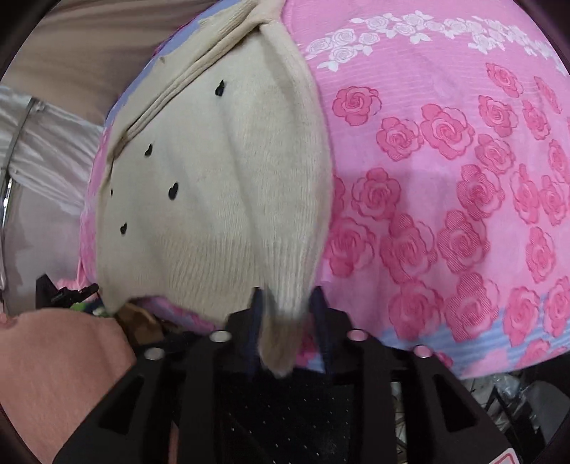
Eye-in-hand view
The z-distance from the camera to the spot at <329, 349> is 7 cm.
Comparing the spot at <285, 336> with the pink bedsheet at <445, 199>, the object at greater depth is the spot at <285, 336>.
The camera sees the spot at <342, 192> at a depth of 11 cm.
